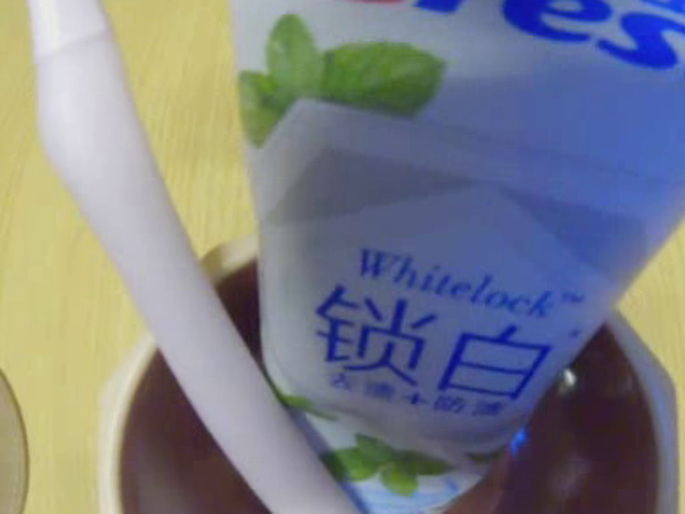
From the lens, the spot at pixel 654,318 is about 17.4 cm away.
Looking at the spot at pixel 186,66 and the spot at pixel 20,9, what sits nearer the lens is the spot at pixel 186,66.
In camera coordinates, the spot at pixel 232,217 has a depth of 20.1 cm.
The distance between the camera and the spot at pixel 181,144 comes out to 21.2 cm.
From the viewpoint of this photo, the spot at pixel 62,488 is 15.7 cm away.
